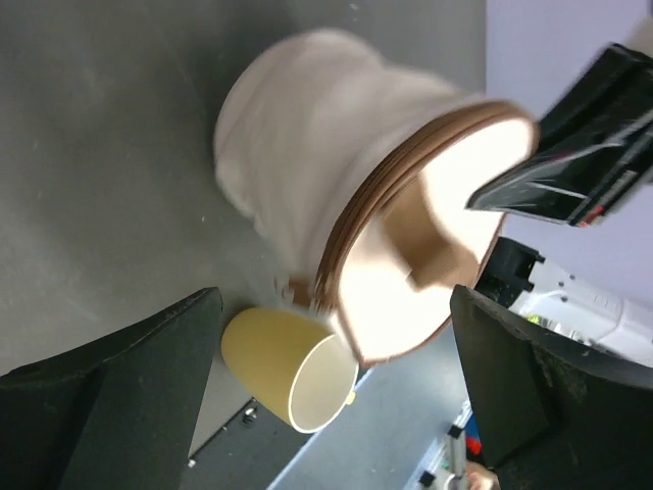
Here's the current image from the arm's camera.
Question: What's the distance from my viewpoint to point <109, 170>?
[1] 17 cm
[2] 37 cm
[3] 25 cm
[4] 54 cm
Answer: 3

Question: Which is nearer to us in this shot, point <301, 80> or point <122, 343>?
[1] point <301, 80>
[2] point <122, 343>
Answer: 2

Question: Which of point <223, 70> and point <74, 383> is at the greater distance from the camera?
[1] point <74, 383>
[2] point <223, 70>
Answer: 2

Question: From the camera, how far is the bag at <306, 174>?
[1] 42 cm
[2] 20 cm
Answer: 2

